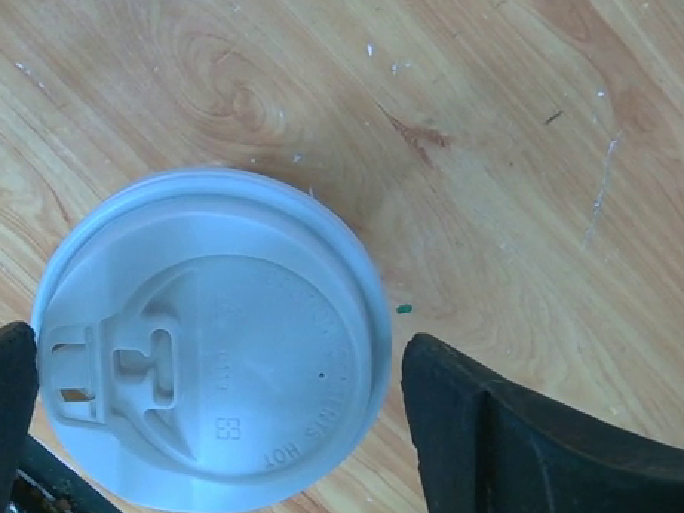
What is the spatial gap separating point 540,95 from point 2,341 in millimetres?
196

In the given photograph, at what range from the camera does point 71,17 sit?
0.701 ft

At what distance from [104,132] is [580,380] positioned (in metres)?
0.212

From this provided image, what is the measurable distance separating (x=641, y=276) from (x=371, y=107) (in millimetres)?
123

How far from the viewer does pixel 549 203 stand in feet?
0.821

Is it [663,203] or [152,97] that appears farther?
[663,203]

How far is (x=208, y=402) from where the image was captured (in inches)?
5.80

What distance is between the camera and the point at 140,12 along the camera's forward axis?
0.708ft

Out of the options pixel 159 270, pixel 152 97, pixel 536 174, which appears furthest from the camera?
pixel 536 174

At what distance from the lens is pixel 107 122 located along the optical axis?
22.5cm

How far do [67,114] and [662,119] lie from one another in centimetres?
21.4

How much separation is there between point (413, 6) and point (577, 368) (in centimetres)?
15.5

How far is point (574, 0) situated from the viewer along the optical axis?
23.0cm

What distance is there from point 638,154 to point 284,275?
0.543 ft

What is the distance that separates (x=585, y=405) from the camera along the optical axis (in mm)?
277

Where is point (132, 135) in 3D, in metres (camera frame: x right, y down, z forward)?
(-0.078, -0.045, 0.227)

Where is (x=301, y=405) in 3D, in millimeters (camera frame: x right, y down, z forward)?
(-10, 35, 150)

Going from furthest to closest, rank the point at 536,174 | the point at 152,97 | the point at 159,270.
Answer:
the point at 536,174, the point at 152,97, the point at 159,270

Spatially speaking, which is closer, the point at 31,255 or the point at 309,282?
the point at 309,282

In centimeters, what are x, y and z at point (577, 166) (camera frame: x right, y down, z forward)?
(8.4, -3.3, 24.7)

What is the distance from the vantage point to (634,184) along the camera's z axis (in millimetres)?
251

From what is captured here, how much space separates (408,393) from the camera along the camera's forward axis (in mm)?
144

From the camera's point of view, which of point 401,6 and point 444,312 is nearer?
point 401,6
